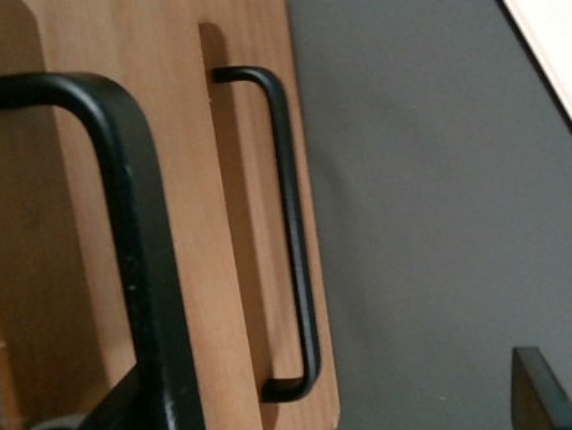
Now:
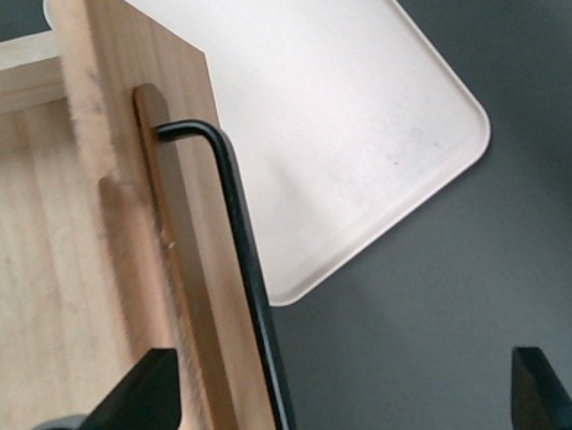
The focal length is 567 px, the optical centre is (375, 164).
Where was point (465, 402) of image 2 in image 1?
out of view
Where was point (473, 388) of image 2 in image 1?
out of view
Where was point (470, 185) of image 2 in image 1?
out of view
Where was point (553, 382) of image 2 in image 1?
on the gripper
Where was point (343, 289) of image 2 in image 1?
out of view
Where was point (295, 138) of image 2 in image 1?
out of view
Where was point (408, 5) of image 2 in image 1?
out of view
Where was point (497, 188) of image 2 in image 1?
out of view
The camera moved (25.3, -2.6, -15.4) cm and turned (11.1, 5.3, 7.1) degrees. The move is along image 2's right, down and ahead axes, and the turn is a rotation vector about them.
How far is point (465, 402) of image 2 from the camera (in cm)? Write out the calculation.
Match in image 1: out of view, so can't triangulate
Estimated depth: about 50.8 cm
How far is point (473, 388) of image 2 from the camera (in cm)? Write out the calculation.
Match in image 1: out of view, so can't triangulate
Estimated depth: about 50.8 cm
